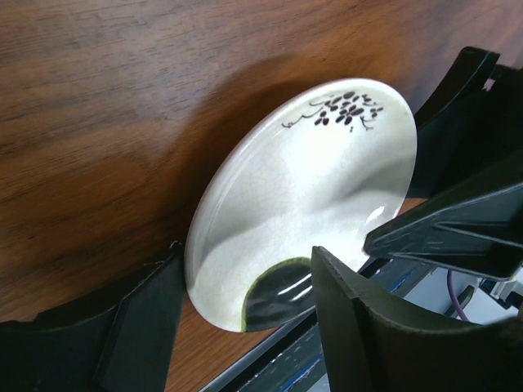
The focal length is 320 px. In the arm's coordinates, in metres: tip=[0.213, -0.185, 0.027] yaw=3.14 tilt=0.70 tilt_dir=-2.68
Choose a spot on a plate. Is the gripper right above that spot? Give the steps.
Plate: pixel (310, 180)
Spot straight below the gripper: (237, 240)
Gap right in the image ≈ 0.049 m
Gap up in the image ≈ 0.017 m
Image right, in the arm's axes = (cos(yaw), sin(yaw)) = (cos(3.14), sin(3.14)) = (-1.000, 0.002)
Image up, in the arm's axes = (-sin(yaw), cos(yaw)) = (-0.002, -1.000)
Move = gap right × image right + gap up × image up = 0.049 × (-1.000, 0.002) + 0.017 × (-0.002, -1.000) = (-0.049, -0.017) m
Goal = tip + move = (0.213, -0.185) + (-0.049, -0.017) = (0.164, -0.202) m
Distance to move = √((-0.049)² + (-0.017)²) = 0.052 m
Lined up (within 0.02 m)? 0.052 ≥ 0.02, so no
